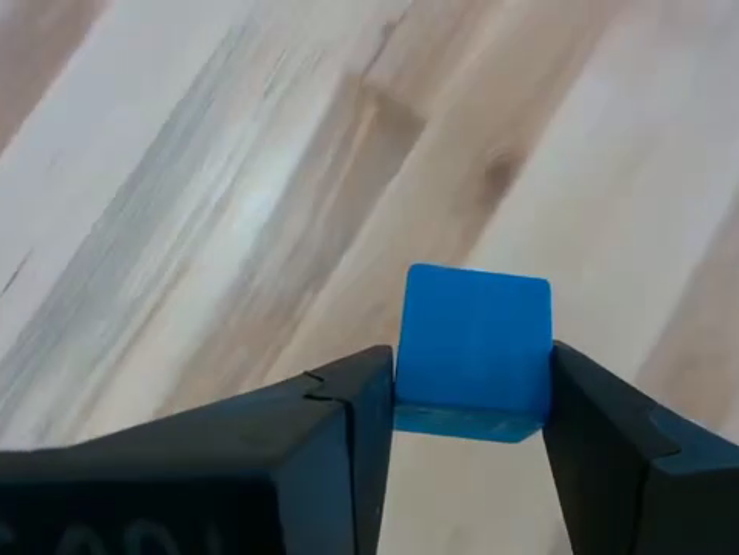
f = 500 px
**Taking depth into account, what's the distance between the blue cube at (476, 352) and the surface at (90, 165)?
1) 18.0cm
2) 30.3cm**
1

**For this image, is the camera closer to the blue cube at (476, 352) or not, when compared with the surface at (90, 165)?
1) No
2) Yes**
2

**For this image, is the surface at (167, 400) less than 40cm away from the camera?
1) No
2) Yes**
2

